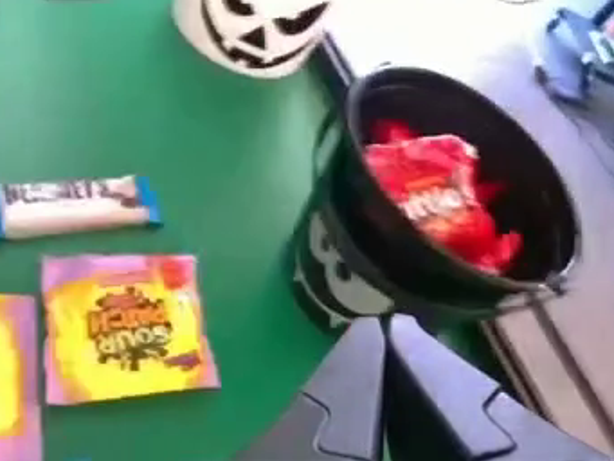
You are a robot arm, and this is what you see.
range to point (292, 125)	0.44 meters
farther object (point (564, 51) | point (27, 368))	point (564, 51)
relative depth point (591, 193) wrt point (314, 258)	2.17 meters
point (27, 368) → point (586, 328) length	1.99 meters
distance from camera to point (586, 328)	1.92 meters
